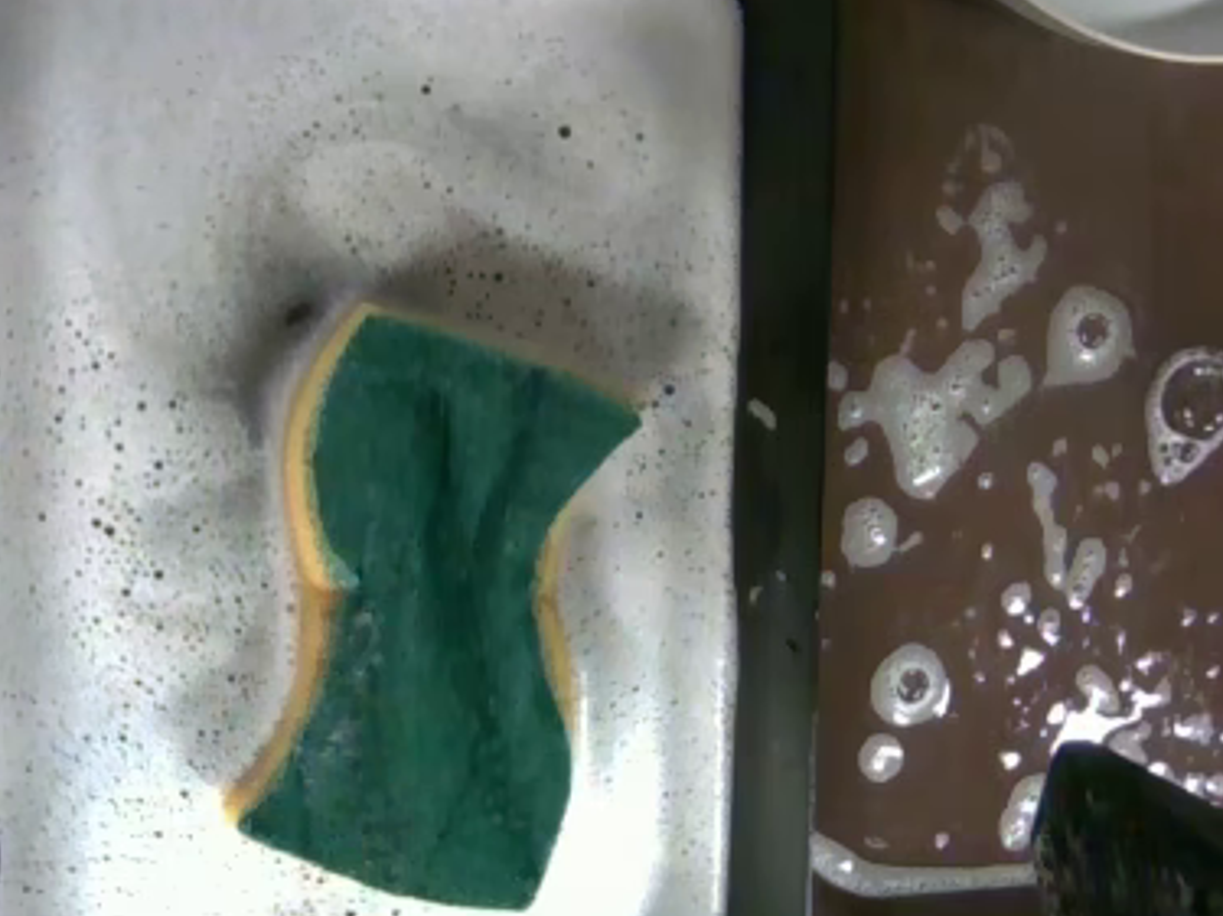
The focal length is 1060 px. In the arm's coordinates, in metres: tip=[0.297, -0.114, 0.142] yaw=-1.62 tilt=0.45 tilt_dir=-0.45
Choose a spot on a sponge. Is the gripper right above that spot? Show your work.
Sponge: at (448, 441)
Going straight down, the gripper lands at: (407, 569)
Error right in the image ≈ 0.009 m
Error up in the image ≈ 0.025 m
Image right, in the arm's axes = (cos(yaw), sin(yaw)) = (cos(-1.62), sin(-1.62)) = (-0.049, -0.999)
Image up, in the arm's axes = (-sin(yaw), cos(yaw)) = (0.999, -0.049)
Move = error right × image right + error up × image up = 0.009 × (-0.049, -0.999) + 0.025 × (0.999, -0.049) = (0.025, -0.010) m
Goal = tip + move = (0.297, -0.114) + (0.025, -0.010) = (0.322, -0.124) m
Length of the move = √(0.025² + (-0.010)²) = 0.027 m
Lined up (within 0.02 m)? 0.027 ≥ 0.02, so no
